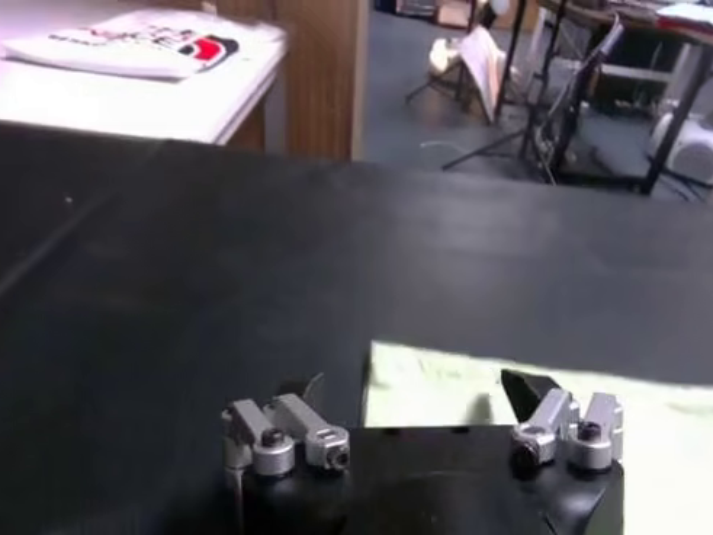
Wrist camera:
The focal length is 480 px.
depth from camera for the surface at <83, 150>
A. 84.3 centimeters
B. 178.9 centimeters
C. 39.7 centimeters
C. 39.7 centimeters
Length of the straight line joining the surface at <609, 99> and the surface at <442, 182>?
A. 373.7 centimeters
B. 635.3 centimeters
A. 373.7 centimeters
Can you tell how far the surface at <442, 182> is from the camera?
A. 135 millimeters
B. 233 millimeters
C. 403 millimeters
C. 403 millimeters
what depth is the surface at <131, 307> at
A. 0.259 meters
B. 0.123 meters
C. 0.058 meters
A. 0.259 meters
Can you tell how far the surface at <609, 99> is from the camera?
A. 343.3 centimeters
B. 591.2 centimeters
A. 343.3 centimeters
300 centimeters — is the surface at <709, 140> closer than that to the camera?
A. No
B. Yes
B. Yes
